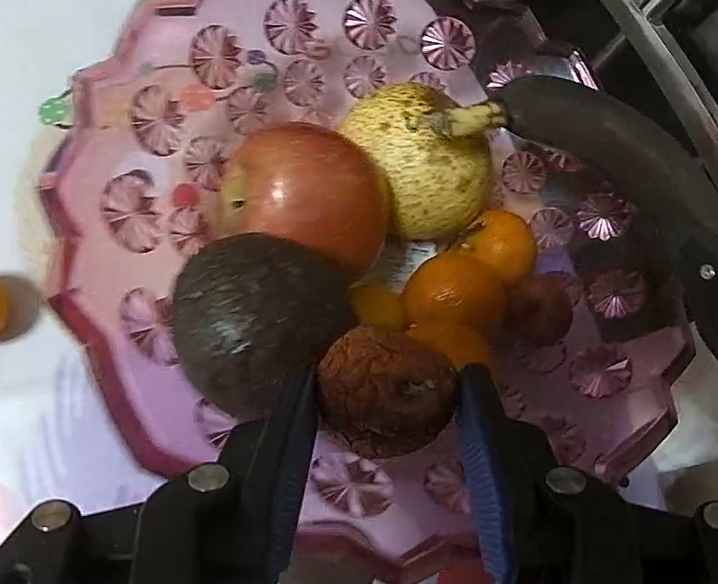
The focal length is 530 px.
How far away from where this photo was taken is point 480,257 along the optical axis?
225mm

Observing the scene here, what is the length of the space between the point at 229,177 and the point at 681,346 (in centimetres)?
20.3

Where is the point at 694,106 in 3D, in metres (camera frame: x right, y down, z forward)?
(0.237, -0.127, 0.303)

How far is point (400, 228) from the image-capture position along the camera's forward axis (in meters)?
0.23

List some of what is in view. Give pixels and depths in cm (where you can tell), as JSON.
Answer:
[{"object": "dark avocado", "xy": [257, 322], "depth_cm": 14.0}, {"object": "apple", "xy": [306, 197], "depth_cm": 17.6}, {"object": "wrinkled brown fruit", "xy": [386, 391], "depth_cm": 10.8}, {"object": "pear", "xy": [423, 163], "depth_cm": 20.5}, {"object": "pink glass bowl", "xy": [244, 34]}]

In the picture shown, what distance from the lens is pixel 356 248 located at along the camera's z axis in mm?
189

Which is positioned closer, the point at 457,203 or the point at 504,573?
the point at 504,573

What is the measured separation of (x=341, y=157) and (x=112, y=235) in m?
0.08

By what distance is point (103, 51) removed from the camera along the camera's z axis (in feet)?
0.80

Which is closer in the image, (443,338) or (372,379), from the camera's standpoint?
(372,379)

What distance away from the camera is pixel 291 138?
7.09 inches

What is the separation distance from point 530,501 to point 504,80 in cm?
24.5

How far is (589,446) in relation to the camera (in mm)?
190

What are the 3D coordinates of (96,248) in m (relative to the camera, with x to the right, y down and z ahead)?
(-0.085, -0.013, 0.156)

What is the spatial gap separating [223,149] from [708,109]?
320 millimetres

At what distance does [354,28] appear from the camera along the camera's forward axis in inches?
9.62

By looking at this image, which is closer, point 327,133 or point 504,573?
point 504,573

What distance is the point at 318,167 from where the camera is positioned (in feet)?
0.58
